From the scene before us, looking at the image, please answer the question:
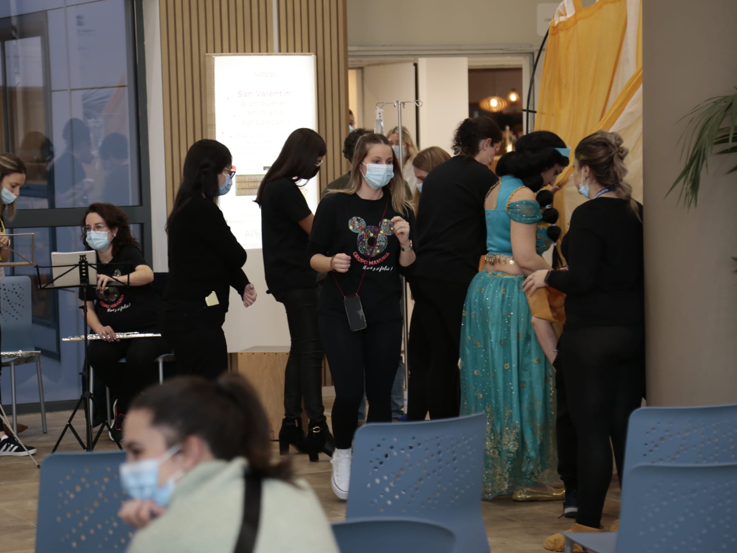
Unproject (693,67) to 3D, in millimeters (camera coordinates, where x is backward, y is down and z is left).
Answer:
(-6079, -692, -1076)

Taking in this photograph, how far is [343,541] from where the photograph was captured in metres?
3.14

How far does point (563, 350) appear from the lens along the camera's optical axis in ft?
21.7

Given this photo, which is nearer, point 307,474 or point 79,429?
point 307,474

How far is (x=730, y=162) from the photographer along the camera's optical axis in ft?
20.0

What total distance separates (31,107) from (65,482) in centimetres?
935

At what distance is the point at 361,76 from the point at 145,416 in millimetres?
14866

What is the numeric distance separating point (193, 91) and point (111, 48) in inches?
29.1

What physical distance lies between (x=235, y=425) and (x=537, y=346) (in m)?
5.14

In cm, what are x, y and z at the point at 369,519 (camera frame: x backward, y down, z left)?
(-311, 41, 0)

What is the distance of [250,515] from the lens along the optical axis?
8.42 ft

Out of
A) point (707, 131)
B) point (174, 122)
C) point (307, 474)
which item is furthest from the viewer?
point (174, 122)

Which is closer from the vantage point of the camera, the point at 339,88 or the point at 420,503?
the point at 420,503

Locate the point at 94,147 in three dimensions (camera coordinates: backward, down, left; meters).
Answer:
(-13.20, -0.93, 1.98)

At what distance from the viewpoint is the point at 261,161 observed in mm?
12943

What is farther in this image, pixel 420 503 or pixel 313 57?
pixel 313 57

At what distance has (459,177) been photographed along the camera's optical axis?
27.0 feet

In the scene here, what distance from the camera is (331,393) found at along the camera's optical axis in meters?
13.6

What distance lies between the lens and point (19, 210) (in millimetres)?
12875

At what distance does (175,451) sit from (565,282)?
389cm

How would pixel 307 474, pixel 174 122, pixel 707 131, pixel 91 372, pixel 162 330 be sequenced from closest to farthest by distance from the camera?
1. pixel 707 131
2. pixel 162 330
3. pixel 307 474
4. pixel 91 372
5. pixel 174 122

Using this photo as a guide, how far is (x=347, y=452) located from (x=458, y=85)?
9545 millimetres

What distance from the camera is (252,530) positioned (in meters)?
2.55
